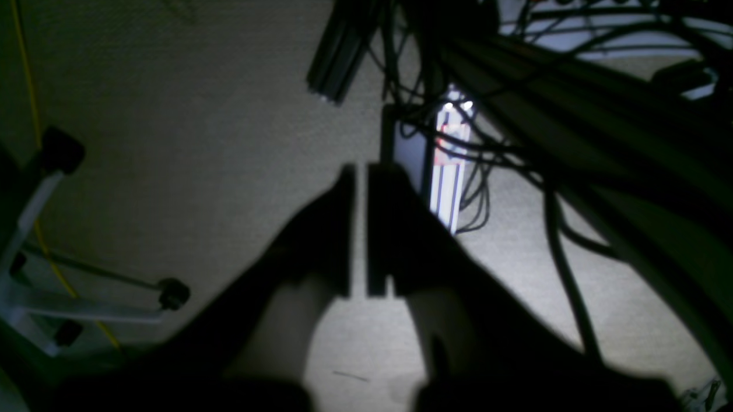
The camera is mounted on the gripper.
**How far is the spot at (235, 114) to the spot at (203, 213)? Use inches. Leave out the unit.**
10.6

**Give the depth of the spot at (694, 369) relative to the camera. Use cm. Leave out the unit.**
111.6

